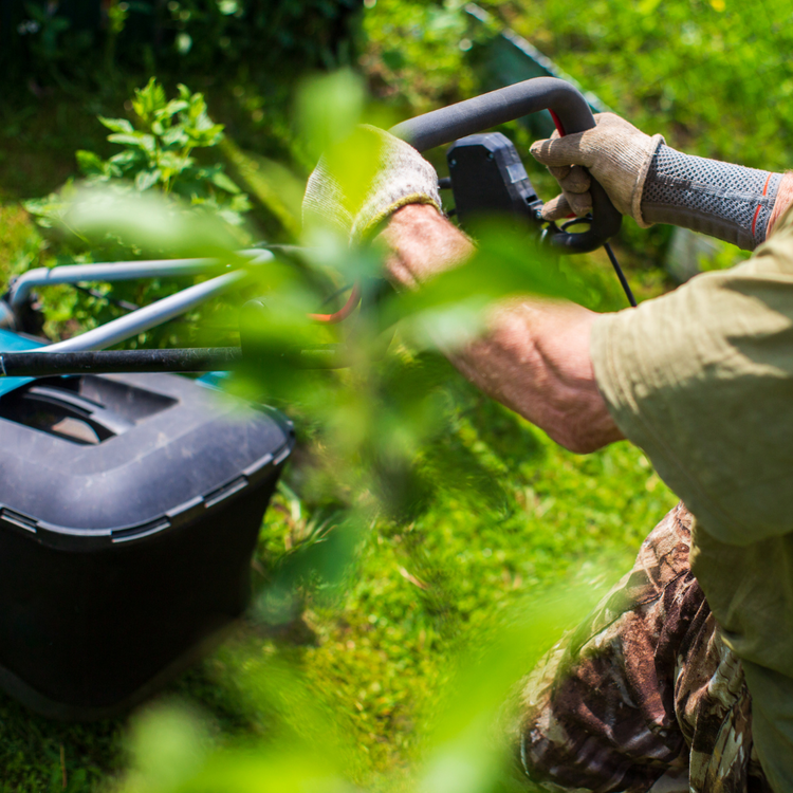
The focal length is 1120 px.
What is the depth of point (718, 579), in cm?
119.3
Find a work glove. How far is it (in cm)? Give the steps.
Pixel: (368, 184)
Opposite edges: (302, 208), (427, 162)
Apparent size = √((427 - 302)² + (208 - 162)²) = 133 px
True size ≈ 12.0 cm
Depth = focal length × true size / apparent size = 1120 × 12.0 / 133 = 101.1 cm
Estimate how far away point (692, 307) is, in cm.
103.4
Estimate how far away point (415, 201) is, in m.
1.162
